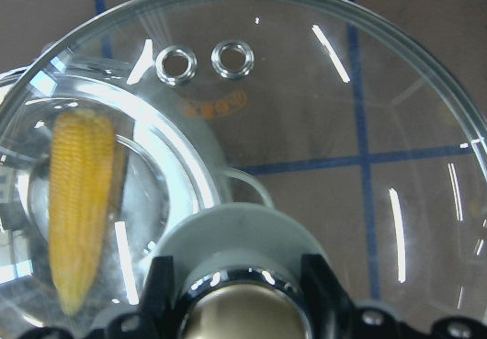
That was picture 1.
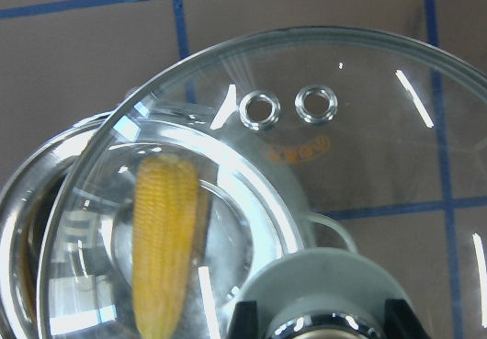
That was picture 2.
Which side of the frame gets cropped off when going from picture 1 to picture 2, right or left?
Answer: Right
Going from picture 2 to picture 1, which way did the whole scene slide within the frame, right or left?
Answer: Left
